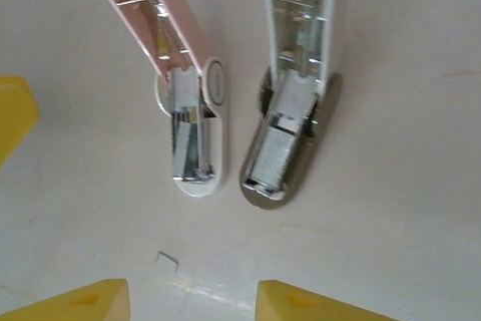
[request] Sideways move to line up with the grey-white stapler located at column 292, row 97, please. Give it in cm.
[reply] 4.0 cm to the right.
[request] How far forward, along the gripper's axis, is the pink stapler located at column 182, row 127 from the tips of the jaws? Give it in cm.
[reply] 10.3 cm forward.
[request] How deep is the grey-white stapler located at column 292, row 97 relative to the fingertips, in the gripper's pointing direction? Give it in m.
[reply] 0.085 m.
